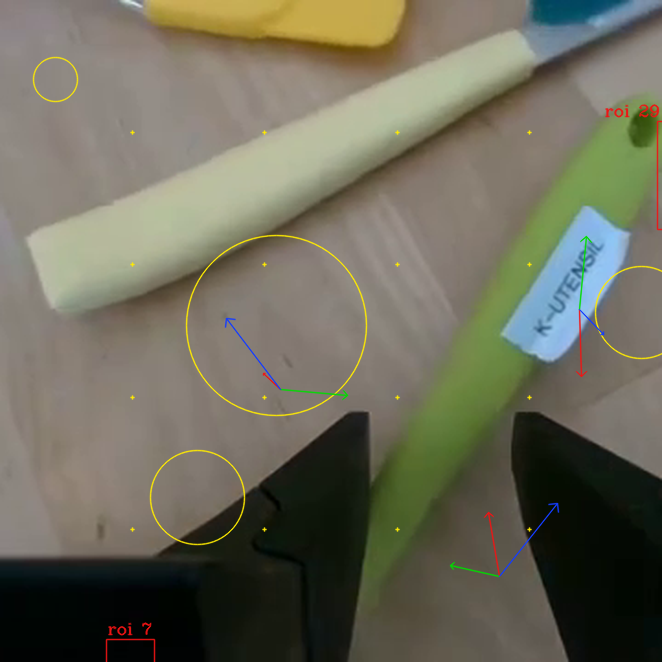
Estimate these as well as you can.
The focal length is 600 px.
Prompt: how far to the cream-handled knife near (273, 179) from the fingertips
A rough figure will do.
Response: 6 cm away.

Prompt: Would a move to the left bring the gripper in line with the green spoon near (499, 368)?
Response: No

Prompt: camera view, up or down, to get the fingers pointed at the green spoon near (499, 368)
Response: It's up.

